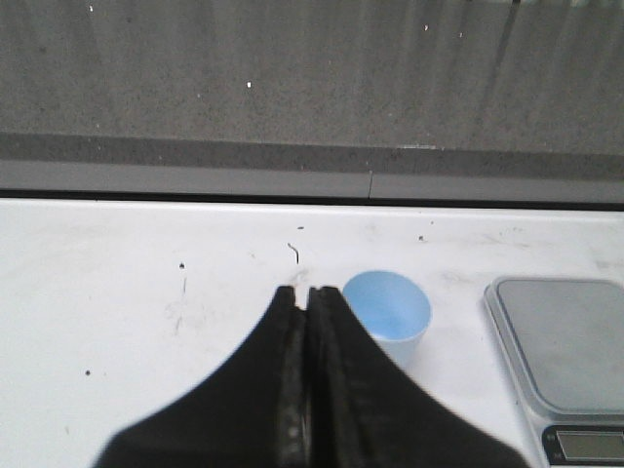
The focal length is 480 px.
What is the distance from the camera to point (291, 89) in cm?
64.9

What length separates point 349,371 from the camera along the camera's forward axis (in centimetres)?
8.0

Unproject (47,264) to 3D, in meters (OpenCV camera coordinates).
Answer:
(-0.284, 0.056, 0.516)

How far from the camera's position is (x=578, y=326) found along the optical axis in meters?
0.44

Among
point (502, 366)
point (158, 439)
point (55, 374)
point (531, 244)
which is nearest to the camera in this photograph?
point (158, 439)

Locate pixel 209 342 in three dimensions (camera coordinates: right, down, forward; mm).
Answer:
(-98, 123, 452)

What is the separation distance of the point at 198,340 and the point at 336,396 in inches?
15.91

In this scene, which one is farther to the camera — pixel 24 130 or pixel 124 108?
pixel 124 108

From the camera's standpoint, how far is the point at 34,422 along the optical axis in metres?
0.39

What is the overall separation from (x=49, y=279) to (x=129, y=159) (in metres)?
0.16

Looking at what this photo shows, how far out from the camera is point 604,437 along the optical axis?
37.9cm

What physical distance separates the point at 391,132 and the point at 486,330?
9.99 inches

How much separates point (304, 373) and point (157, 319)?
410 mm

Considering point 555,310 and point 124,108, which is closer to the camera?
point 555,310

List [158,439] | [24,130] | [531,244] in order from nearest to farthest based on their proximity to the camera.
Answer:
[158,439] < [24,130] < [531,244]

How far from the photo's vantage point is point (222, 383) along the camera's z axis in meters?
0.07

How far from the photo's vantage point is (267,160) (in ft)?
1.89

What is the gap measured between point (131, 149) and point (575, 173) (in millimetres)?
539

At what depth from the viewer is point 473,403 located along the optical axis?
419mm

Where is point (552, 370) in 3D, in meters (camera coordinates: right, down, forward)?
(0.202, 0.134, 0.407)

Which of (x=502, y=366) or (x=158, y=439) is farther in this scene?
(x=502, y=366)

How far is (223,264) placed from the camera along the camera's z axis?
53.0 centimetres

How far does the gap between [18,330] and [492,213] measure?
0.55 metres
